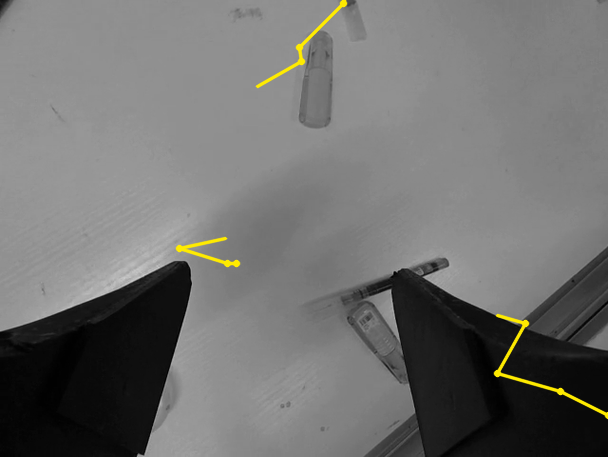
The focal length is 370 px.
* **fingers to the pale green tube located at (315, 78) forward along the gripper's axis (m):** 0.23
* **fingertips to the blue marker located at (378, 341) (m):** 0.20
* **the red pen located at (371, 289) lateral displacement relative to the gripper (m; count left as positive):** -0.07
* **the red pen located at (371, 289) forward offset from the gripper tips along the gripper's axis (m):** 0.09
